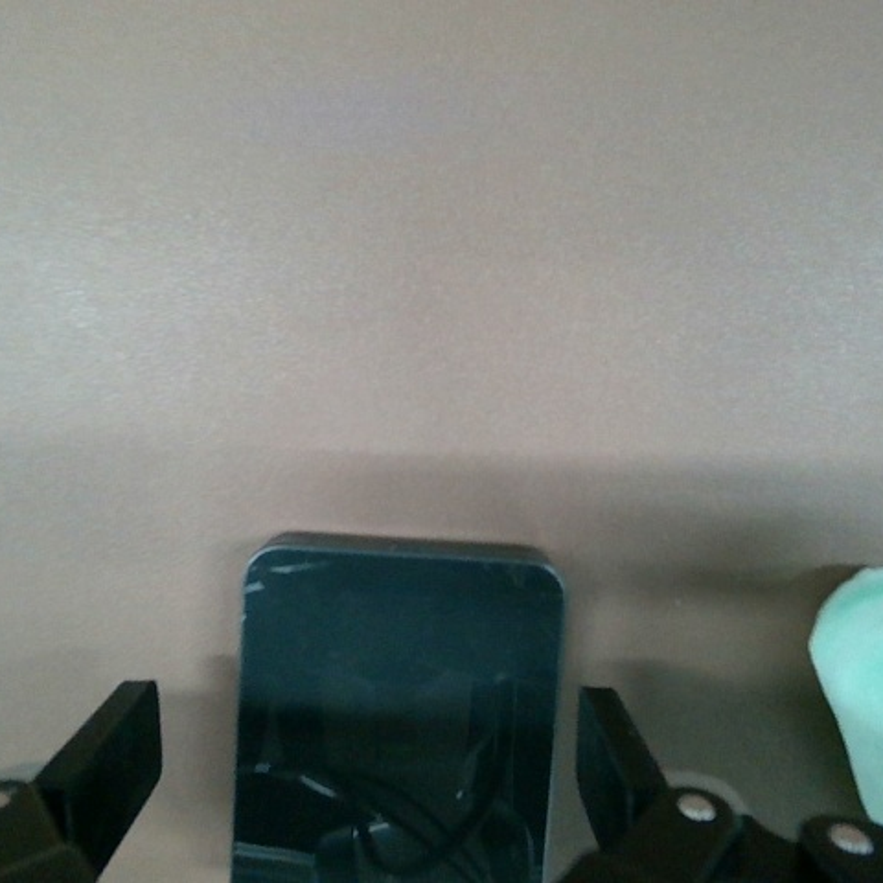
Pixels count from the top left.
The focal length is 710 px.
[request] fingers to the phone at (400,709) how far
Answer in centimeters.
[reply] ~0.7 cm
